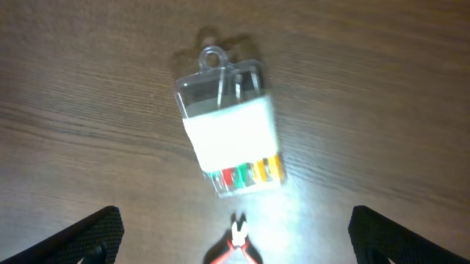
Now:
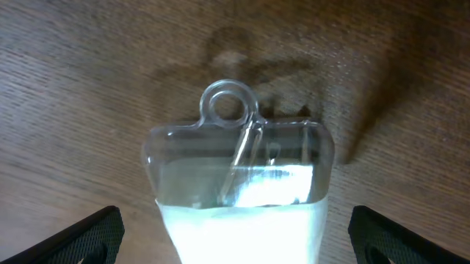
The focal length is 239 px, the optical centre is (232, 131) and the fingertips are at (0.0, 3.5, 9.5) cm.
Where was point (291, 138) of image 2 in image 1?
[244, 67]
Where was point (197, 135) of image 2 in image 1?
[199, 77]
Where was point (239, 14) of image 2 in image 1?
[211, 19]
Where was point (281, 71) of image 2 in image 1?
[235, 42]
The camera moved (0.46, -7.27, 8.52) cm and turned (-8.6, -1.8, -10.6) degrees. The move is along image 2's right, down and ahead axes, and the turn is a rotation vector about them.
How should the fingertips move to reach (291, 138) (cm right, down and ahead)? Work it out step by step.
Match in image 1: (244, 67)
Lens distortion: small
With the camera's turn undone = (244, 67) rotated by (8.6, 1.8, 10.6) degrees = (268, 31)
Disparity in y = 31 - 138 = -107 px
Pixels from centre = 31 - 131 = -100 px
Depth = (focal length * move down - pixels from centre * move ahead) / disparity = (239 * (-7.27) - (-100) * 8.52) / (-107) = (-1737.53 - (-852)) / (-107) = -885.53 / (-107) = 8.3 cm
Right of the camera = (x - centre x) * depth / focal length = (291 - 232) * 8.3 / 239 = 2.0 cm
Down from the camera = (y - centre y) * depth / focal length = (138 - 131) * 8.3 / 239 = 0.2 cm
From the fingertips = (right, down, depth) - fingertips = (2.0, 0.2, 8.3) - (0.0, 3.5, 9.5) = (2.0, -3.3, -1.2) cm
Is that point where the fingertips would close? no
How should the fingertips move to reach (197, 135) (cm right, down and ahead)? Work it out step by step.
Match in image 1: (199, 77)
Lens distortion: small
With the camera's turn undone = (199, 77) rotated by (8.6, 1.8, 10.6) degrees = (220, 33)
Disparity in y = 33 - 135 = -102 px
Pixels from centre = 33 - 131 = -98 px
Depth = (focal length * move down - pixels from centre * move ahead) / disparity = (239 * (-7.27) - (-98) * 8.52) / (-102) = (-1737.53 - (-834.96)) / (-102) = -902.57 / (-102) = 8.8 cm
Right of the camera = (x - centre x) * depth / focal length = (197 - 232) * 8.8 / 239 = -1.3 cm
Down from the camera = (y - centre y) * depth / focal length = (135 - 131) * 8.8 / 239 = 0.1 cm
From the fingertips = (right, down, depth) - fingertips = (-1.3, 0.1, 8.8) - (0.0, 3.5, 9.5) = (-1.3, -3.4, -0.7) cm
Is that point where the fingertips would close? no
